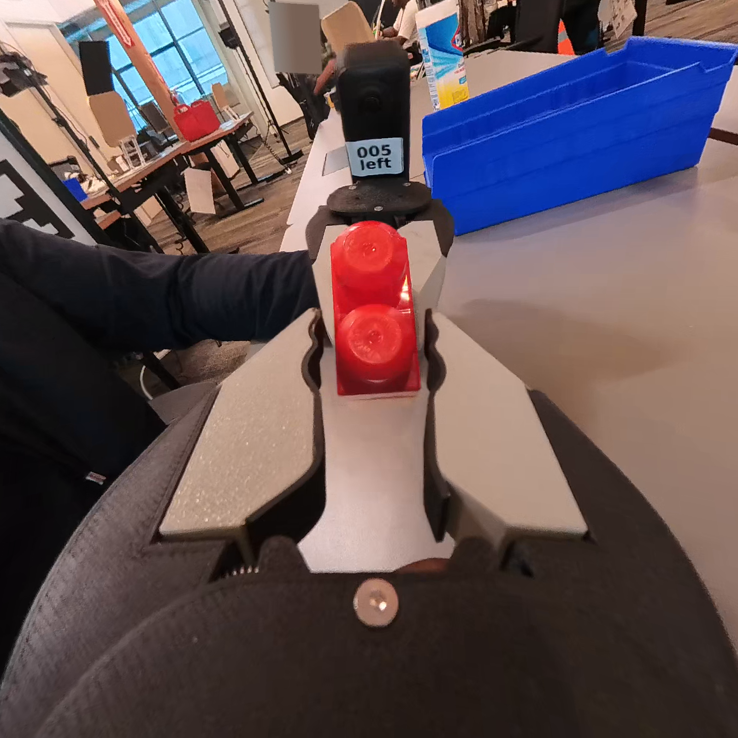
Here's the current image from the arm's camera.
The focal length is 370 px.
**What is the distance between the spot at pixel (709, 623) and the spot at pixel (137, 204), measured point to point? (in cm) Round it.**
roughly 248 cm

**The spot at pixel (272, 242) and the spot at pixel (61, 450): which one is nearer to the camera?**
the spot at pixel (61, 450)

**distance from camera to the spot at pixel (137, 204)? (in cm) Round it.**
roughly 196 cm

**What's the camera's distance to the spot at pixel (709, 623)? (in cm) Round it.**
roughly 5 cm

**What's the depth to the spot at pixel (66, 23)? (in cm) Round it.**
roughly 420 cm

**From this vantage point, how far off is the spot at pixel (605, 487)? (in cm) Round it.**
roughly 7 cm

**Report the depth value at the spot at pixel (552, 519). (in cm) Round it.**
roughly 7 cm

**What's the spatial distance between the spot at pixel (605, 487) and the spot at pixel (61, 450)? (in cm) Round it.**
roughly 43 cm

